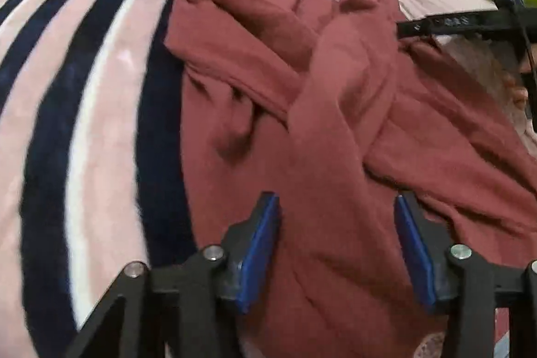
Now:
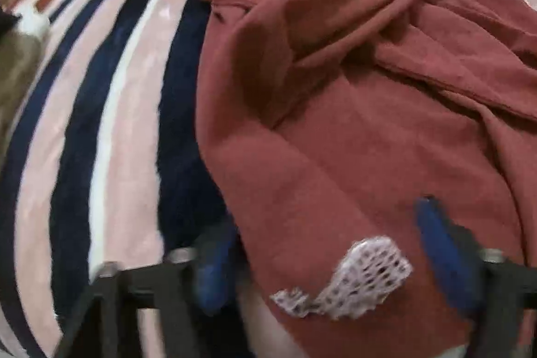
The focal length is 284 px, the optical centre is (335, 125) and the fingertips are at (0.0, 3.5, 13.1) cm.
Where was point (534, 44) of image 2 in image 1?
[491, 140]
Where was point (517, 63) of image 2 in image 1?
[477, 160]
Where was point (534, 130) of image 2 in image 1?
[488, 223]
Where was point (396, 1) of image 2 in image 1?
[382, 97]
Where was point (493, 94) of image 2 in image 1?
[461, 196]
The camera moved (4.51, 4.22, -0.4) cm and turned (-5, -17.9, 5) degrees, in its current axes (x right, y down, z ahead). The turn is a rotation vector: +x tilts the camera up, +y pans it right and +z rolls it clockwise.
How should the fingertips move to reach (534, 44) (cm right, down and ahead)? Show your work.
Match in image 1: (491, 140)
Lens distortion: too large to triangulate
Depth by eye ≈ 17.6 cm
Right of the camera ≈ 15.6 cm
Down from the camera ≈ -6.3 cm
From the fingertips = (right, down, depth) − fingertips = (15.6, -6.3, 17.6) − (0.0, 3.5, 13.1) = (15.6, -9.8, 4.5) cm
Is that point where the fingertips would close? no
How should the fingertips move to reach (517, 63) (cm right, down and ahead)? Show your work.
Match in image 1: (477, 160)
Lens distortion: too large to triangulate
Depth by eye ≈ 16.6 cm
Right of the camera ≈ 12.8 cm
Down from the camera ≈ -4.3 cm
From the fingertips = (right, down, depth) − fingertips = (12.8, -4.3, 16.6) − (0.0, 3.5, 13.1) = (12.8, -7.8, 3.5) cm
Is that point where the fingertips would close? no
